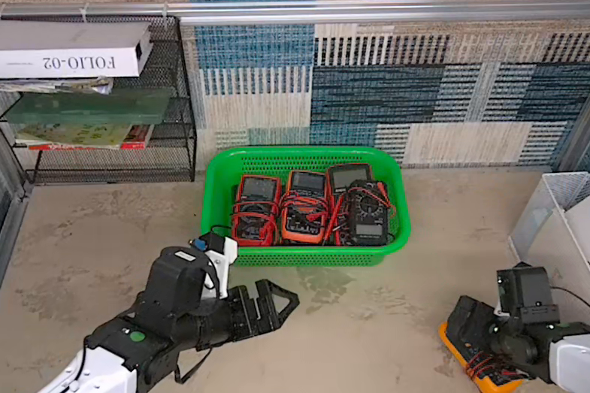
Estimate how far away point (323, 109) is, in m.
1.15
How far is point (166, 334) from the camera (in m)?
0.64
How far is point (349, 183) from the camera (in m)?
1.03
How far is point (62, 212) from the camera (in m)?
1.19
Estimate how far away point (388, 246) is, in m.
1.01
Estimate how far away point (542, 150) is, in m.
1.24
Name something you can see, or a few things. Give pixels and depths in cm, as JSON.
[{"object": "red multimeter tilted left", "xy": [258, 199], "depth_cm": 108.3}, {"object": "red ANENG multimeter", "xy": [344, 176], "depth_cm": 108.5}, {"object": "green book on shelf", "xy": [61, 118], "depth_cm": 95.5}, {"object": "black wire shelf rack", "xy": [175, 148], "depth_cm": 103.4}]
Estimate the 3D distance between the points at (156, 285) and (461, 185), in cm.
80.3
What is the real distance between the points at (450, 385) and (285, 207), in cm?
42.2
